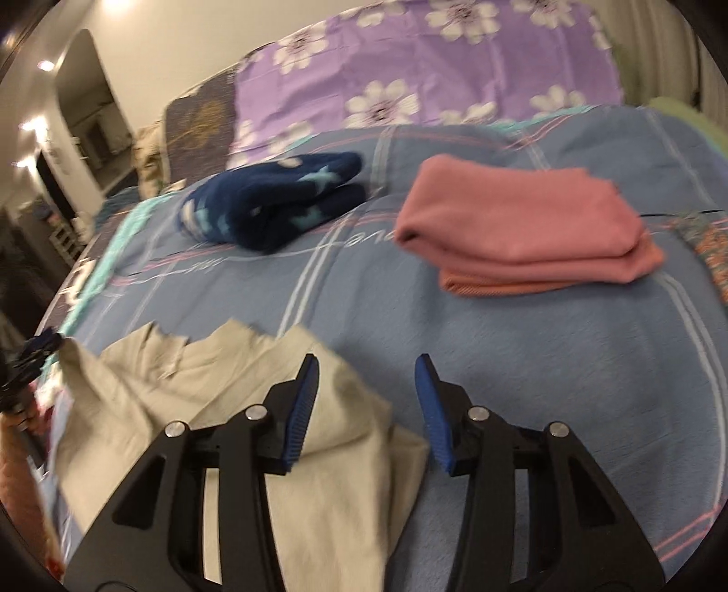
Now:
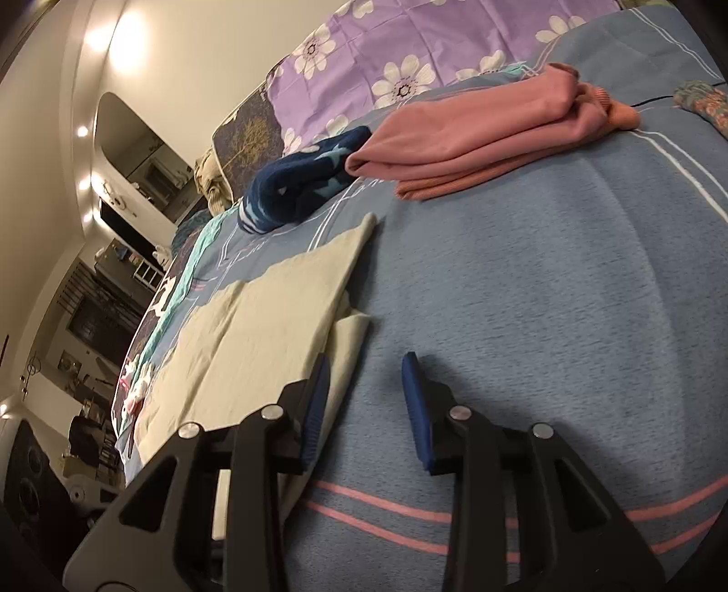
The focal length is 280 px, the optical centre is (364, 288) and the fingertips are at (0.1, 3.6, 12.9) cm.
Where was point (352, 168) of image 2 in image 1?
[400, 240]
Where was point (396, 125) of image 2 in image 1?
[436, 189]
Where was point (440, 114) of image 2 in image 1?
[487, 192]
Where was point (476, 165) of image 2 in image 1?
[532, 278]
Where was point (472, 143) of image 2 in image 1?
[537, 255]
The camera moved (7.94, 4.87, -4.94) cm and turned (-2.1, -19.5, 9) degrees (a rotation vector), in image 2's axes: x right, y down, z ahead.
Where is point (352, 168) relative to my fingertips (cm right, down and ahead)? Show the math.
Same point in image 1: (400, 240)
Lens distortion: small
With the camera's turn undone = (400, 240) rotated by (2.1, 19.5, -9) degrees = (496, 210)
Shift in x = 496 − 352 = 144 px
Pixels from centre = 496 − 364 = 132 px
Depth = (focal length × move right − pixels from centre × move ahead) / shift = (280 × 7.94 − 132 × (-4.94)) / 144 = (2223.2 − (-652.08)) / 144 = 2875.28 / 144 = 20.0 cm
Right of the camera ≈ -0.9 cm
Down from the camera ≈ -9.1 cm
From the fingertips = (right, down, depth) − fingertips = (-0.9, -9.1, 20.0) − (0.1, 3.6, 12.9) = (-1.0, -12.7, 7.1) cm
If I closed now, would that point be between the fingertips? no
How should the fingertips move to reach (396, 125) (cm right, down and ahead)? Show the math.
Same point in image 1: (436, 189)
Lens distortion: significant, but it mostly cancels in the depth
With the camera's turn undone = (436, 189) rotated by (2.1, 19.5, -9) degrees = (532, 141)
Shift in x = 532 − 396 = 136 px
Pixels from centre = 532 − 364 = 168 px
Depth = (focal length × move right − pixels from centre × move ahead) / shift = (280 × 7.94 − 168 × (-4.94)) / 136 = (2223.2 − (-829.92)) / 136 = 3053.12 / 136 = 22.4 cm
Right of the camera ≈ 2.9 cm
Down from the camera ≈ -14.8 cm
From the fingertips = (right, down, depth) − fingertips = (2.9, -14.8, 22.4) − (0.1, 3.6, 12.9) = (2.8, -18.4, 9.5) cm
If I closed now, would that point be between the fingertips? no
